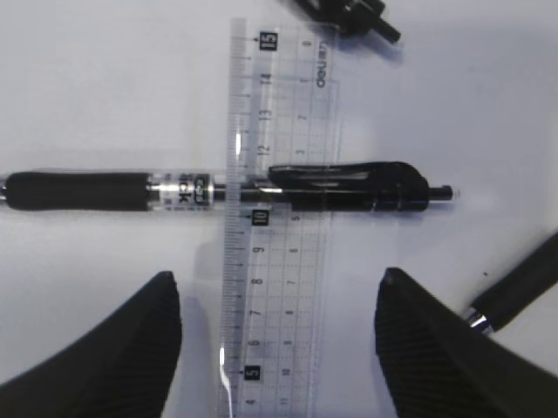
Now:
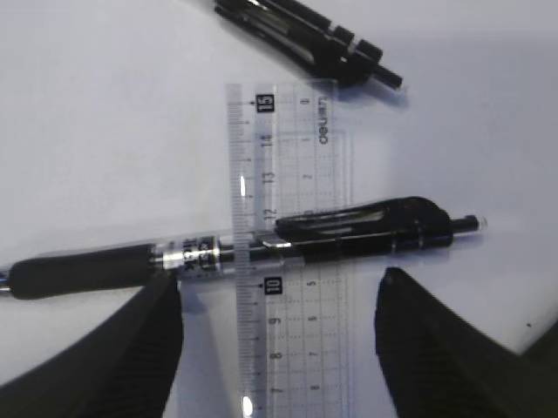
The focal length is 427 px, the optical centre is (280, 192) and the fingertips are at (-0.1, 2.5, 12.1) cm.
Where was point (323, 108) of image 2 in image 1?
[323, 52]
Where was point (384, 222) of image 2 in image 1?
[368, 182]
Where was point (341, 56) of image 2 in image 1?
[346, 4]
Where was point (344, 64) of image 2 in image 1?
[348, 12]
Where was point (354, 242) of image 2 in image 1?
[338, 196]
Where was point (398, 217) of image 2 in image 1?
[382, 178]
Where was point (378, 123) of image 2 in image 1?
[373, 75]
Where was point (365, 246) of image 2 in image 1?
[348, 202]
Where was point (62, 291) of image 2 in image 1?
[58, 207]
